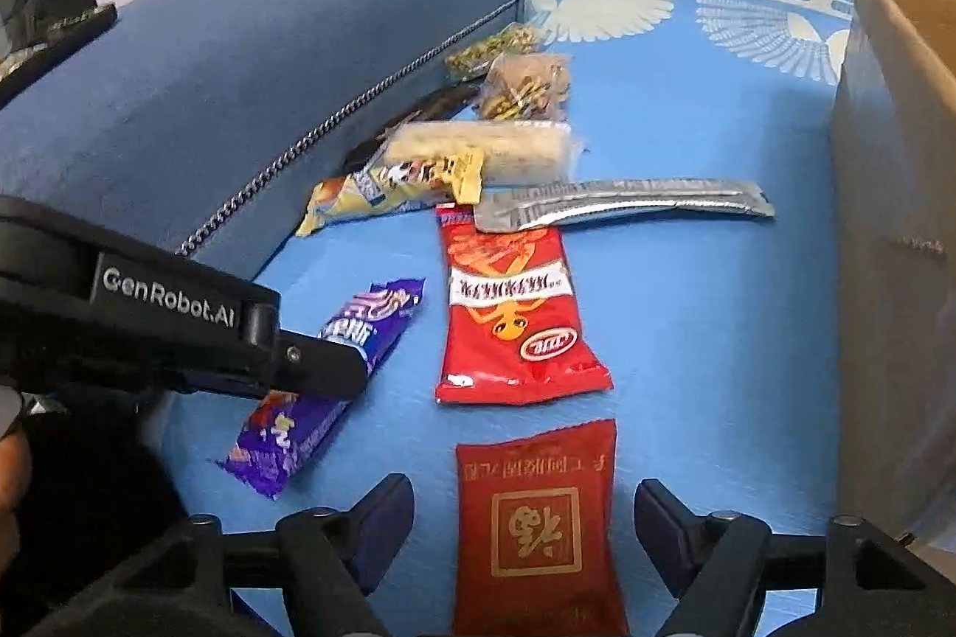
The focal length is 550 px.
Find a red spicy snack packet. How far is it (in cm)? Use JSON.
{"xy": [535, 571], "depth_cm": 15.5}
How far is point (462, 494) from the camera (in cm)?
17.8
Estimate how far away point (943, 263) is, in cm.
10.7
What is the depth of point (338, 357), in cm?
16.2
